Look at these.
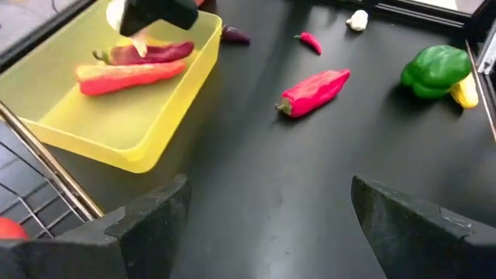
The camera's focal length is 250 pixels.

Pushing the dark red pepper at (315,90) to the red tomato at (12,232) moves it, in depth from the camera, closer
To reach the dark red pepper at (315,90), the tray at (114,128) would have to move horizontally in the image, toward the right.
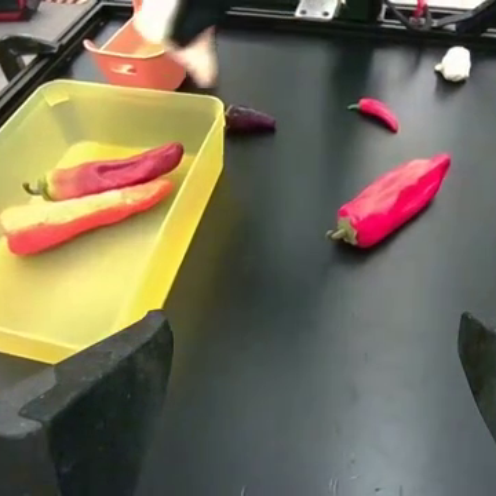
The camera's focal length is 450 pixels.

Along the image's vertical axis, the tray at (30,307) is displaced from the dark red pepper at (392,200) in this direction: down.
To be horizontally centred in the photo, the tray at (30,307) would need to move right.
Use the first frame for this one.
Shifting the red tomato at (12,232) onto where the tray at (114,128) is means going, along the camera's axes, 19 millimetres right, 93 millimetres up and 121 millimetres forward.
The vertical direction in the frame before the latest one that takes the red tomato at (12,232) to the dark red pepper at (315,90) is up.
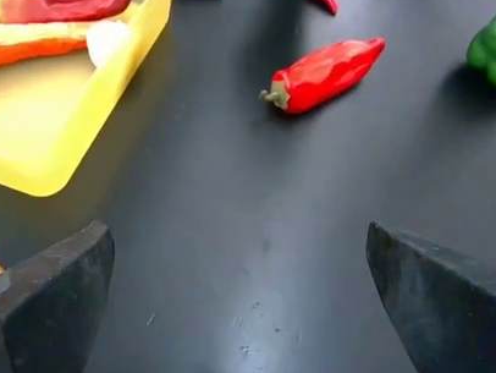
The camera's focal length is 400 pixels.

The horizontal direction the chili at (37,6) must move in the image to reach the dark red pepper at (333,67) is right.
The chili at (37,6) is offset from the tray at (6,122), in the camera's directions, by 11 millimetres right, 108 millimetres up and 32 millimetres forward.
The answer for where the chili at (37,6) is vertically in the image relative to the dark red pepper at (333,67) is up.
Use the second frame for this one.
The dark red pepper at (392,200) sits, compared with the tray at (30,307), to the right in the photo.
